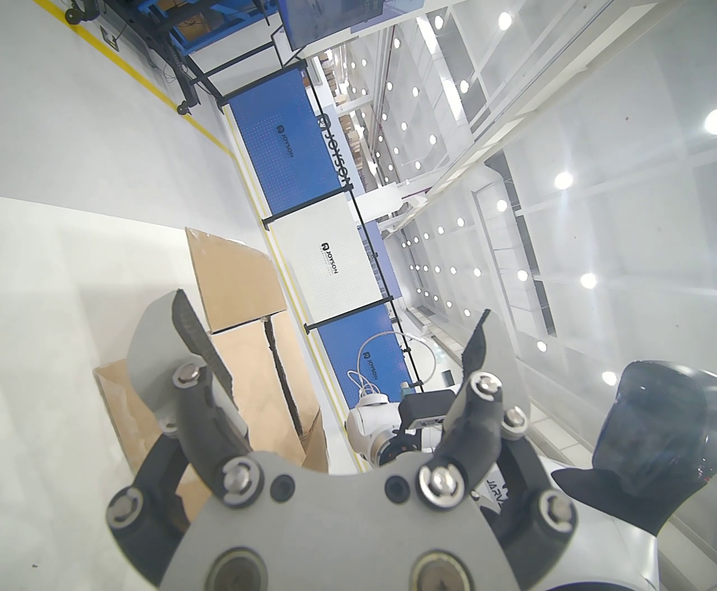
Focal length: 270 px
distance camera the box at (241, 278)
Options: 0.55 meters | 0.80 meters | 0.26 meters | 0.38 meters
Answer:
0.38 meters
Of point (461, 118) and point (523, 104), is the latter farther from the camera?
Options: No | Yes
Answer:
No
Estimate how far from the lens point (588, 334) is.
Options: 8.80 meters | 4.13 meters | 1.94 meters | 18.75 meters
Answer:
4.13 meters
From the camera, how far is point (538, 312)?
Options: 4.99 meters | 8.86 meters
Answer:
4.99 meters
